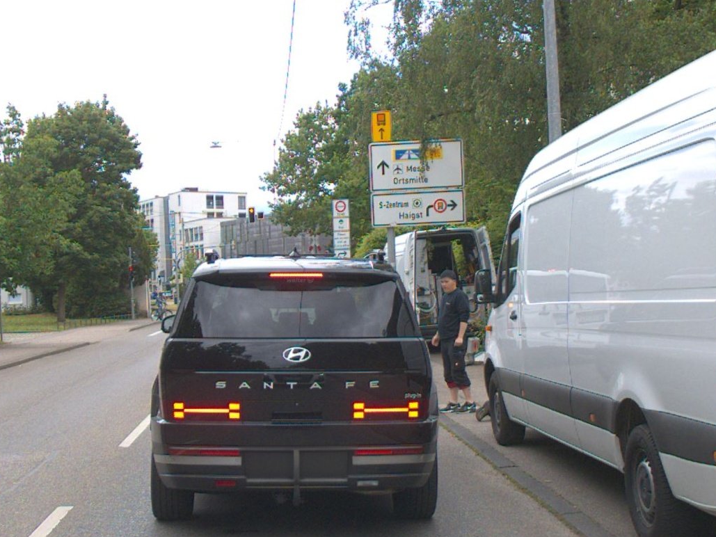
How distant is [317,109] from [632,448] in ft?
190

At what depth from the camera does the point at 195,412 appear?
6.61 m

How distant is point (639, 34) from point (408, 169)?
19.5ft

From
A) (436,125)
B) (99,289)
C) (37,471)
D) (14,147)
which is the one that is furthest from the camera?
(99,289)

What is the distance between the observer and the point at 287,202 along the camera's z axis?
68612 millimetres

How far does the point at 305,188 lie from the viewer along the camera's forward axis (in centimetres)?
6392

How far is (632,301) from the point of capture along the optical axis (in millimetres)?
6817

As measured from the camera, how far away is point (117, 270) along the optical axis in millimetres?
71325

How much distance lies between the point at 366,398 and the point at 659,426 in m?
1.66

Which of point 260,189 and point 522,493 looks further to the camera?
point 260,189

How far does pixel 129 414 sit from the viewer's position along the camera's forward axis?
13.8m

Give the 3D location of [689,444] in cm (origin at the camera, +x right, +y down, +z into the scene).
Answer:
(170, 86, 586)

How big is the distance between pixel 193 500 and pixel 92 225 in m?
53.4

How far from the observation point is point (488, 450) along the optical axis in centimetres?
1056

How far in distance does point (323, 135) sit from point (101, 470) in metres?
55.5

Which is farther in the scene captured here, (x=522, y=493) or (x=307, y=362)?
(x=522, y=493)

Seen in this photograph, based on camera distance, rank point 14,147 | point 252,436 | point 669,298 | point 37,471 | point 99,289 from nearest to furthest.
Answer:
point 669,298 → point 252,436 → point 37,471 → point 14,147 → point 99,289

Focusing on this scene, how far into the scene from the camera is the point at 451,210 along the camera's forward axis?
24.1 m

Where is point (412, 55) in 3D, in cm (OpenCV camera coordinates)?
(128, -482, 2682)

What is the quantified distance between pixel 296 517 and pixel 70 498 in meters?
2.10

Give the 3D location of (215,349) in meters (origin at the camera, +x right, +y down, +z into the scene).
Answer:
(-0.84, 0.45, 6.58)

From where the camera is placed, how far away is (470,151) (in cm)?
2654
